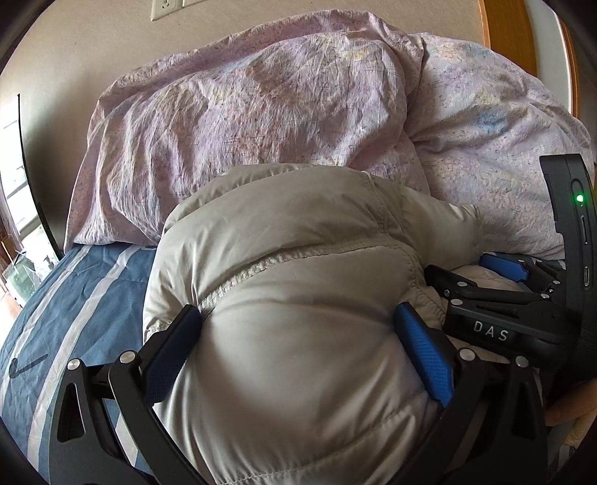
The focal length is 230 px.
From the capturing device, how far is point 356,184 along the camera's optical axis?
14.2 centimetres

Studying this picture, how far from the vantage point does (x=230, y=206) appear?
0.12 metres

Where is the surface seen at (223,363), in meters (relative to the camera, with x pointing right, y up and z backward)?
(-0.033, -0.054, -0.089)

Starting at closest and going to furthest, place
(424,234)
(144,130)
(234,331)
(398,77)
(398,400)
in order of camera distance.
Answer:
(398,400) → (234,331) → (424,234) → (398,77) → (144,130)

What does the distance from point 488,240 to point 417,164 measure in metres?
0.13

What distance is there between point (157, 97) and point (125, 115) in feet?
0.26

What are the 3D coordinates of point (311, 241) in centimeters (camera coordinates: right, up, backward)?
(0.7, 0.0, -11.4)

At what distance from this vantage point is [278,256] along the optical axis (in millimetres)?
110

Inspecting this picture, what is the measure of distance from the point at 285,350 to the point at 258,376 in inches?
0.65

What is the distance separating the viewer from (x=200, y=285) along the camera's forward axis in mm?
111

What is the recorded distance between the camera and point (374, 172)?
21.9cm

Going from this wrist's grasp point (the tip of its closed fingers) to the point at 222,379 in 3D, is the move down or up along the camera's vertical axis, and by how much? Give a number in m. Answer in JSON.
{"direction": "down", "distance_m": 0.026}

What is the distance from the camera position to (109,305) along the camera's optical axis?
194 millimetres

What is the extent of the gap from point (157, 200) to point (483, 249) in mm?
360

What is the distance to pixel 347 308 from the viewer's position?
0.10 meters

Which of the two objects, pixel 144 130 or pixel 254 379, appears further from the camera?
pixel 144 130

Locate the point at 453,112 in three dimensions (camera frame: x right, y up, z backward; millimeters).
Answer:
(203, 169, -213)

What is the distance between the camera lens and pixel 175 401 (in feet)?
0.26

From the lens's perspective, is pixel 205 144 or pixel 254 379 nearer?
pixel 254 379

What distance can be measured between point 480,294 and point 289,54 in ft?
1.02

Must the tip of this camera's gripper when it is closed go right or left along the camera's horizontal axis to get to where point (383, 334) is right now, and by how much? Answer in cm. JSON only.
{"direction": "right", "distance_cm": 4.2}

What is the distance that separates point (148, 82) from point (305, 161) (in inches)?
12.26

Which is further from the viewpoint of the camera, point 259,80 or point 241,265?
point 259,80

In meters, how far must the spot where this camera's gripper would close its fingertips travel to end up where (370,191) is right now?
0.09

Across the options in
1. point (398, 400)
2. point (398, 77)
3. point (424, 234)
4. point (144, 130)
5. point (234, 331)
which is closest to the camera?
point (398, 400)

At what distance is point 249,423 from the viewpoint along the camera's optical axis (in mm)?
70

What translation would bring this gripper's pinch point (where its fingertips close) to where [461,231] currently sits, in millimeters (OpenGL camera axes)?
(139, 43, -28)
